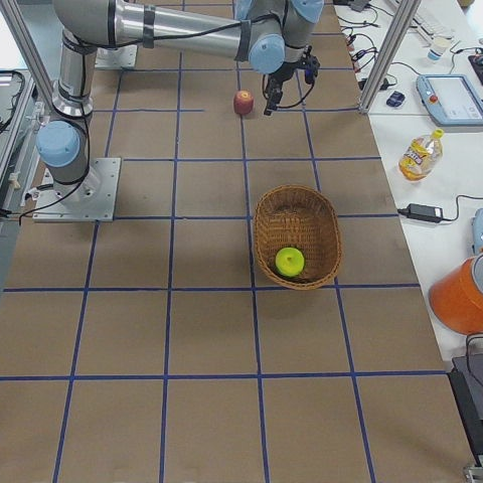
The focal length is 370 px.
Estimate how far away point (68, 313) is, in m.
1.03
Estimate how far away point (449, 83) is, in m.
1.58
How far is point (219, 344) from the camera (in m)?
0.98
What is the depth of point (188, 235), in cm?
115.0
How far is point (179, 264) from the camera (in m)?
1.10
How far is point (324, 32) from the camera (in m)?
1.67
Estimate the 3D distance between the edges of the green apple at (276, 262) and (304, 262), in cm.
7.6
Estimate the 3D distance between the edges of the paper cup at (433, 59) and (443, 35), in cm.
11.6
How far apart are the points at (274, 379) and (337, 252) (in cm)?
38.9
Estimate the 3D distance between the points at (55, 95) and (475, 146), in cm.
150.6
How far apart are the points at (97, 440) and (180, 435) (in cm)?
19.7
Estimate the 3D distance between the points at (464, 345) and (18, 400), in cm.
119.7
